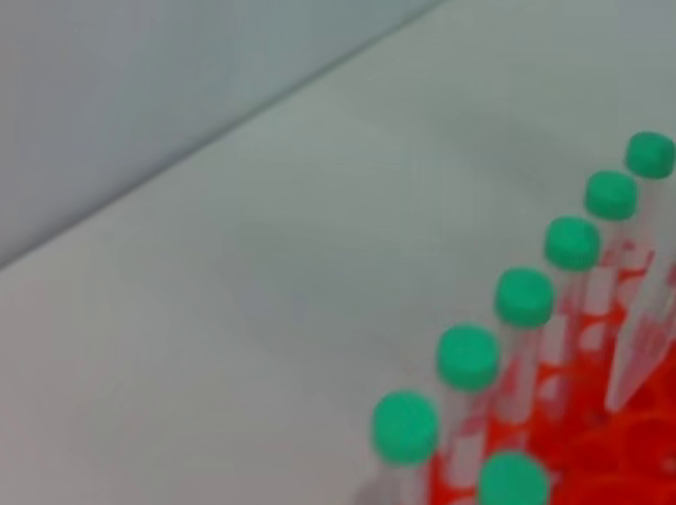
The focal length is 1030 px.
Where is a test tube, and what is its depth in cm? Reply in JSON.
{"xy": [406, 420], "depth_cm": 31.1}
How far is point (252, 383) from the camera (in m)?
0.470
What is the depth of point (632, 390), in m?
0.410
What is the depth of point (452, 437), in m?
0.354
